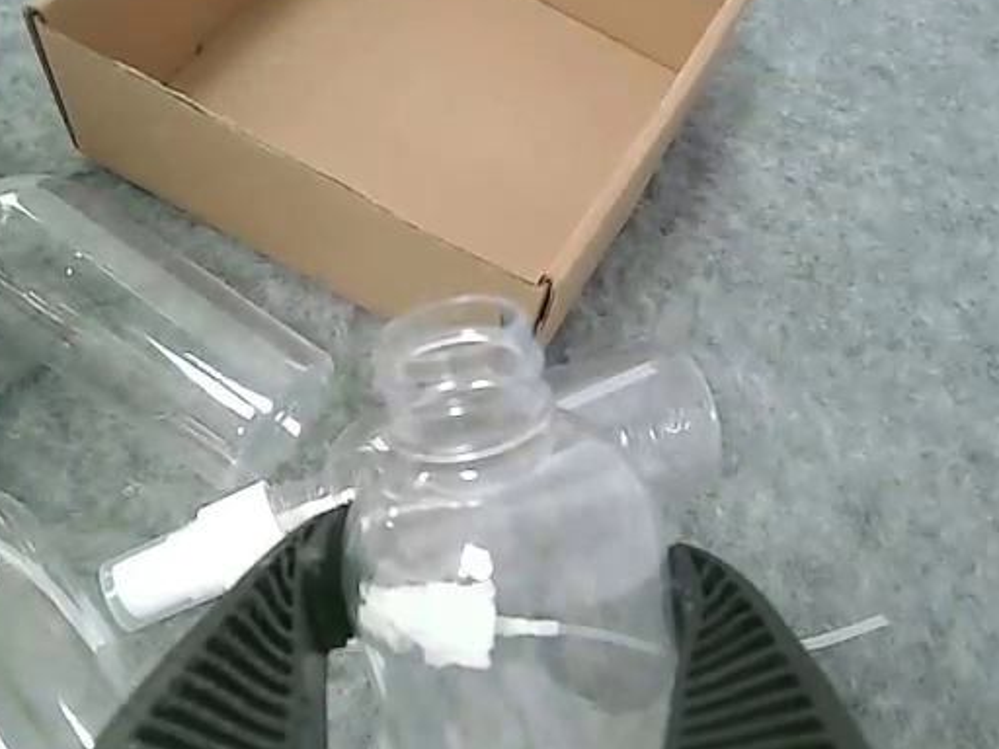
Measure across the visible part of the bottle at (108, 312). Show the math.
Real size ~ 4.3 cm
Edges: (67, 373), (156, 243)
Size in the image = sqrt((156 - 67)**2 + (373 - 243)**2) = 158 px
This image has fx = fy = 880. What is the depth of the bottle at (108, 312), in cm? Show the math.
Depth = focal length * real size / size in the image = 880 * 4.3 / 158 = 23.9 cm
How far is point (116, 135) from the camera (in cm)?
25.4
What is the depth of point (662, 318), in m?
0.28
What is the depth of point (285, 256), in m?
0.26
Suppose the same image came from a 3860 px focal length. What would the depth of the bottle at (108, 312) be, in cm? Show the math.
Depth = focal length * real size / size in the image = 3860 * 4.3 / 158 = 105.1 cm
